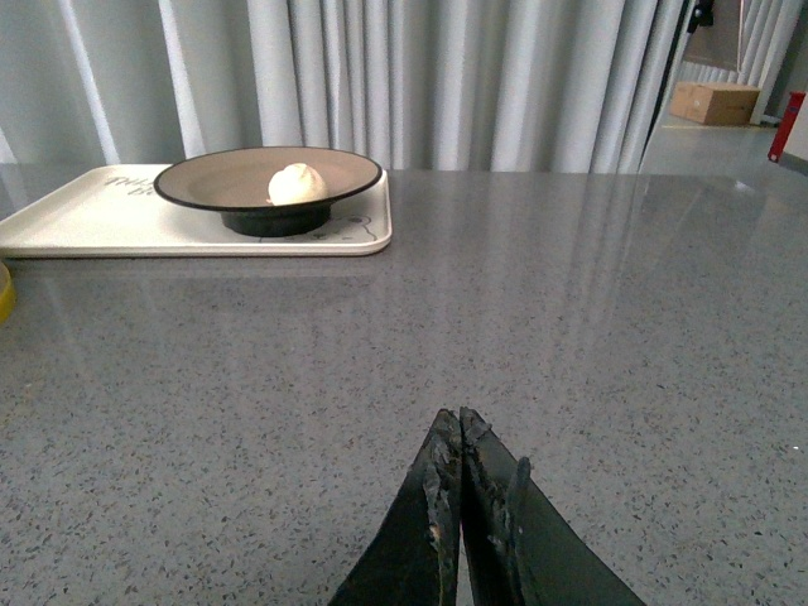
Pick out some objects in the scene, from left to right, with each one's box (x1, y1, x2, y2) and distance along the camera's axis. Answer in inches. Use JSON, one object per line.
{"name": "white tray", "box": [0, 164, 391, 258], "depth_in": 21.4}
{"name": "yellow object", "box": [0, 264, 16, 323], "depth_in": 14.6}
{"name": "grey curtain", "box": [0, 0, 682, 172], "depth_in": 26.2}
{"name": "brown and black bowl", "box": [154, 146, 383, 237], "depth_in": 21.9}
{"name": "cream round object", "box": [268, 163, 328, 206], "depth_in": 18.6}

